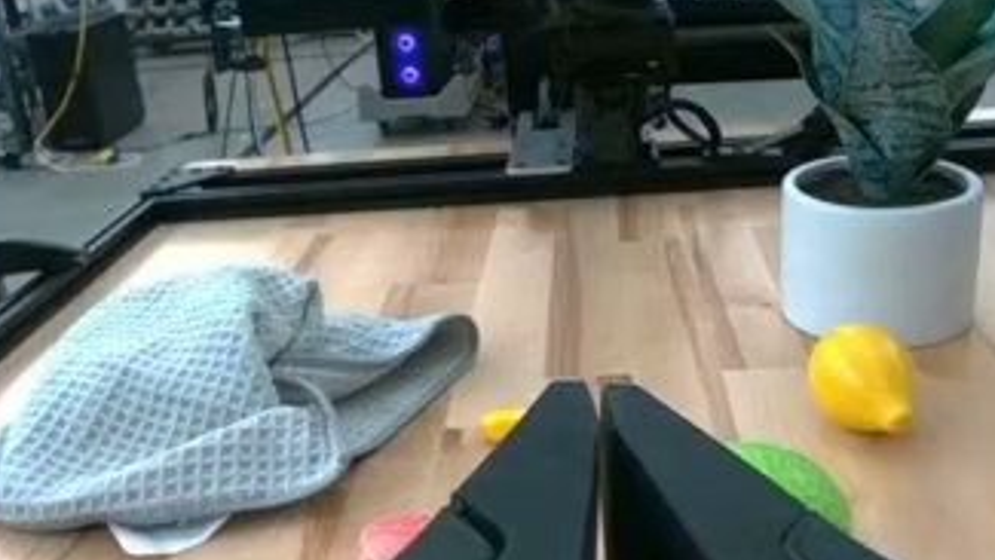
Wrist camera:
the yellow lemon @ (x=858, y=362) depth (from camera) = 41.9 centimeters
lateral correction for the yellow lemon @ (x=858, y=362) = Right
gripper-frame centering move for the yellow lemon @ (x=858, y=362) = Right: 13.9 centimeters / down: 13.2 centimeters
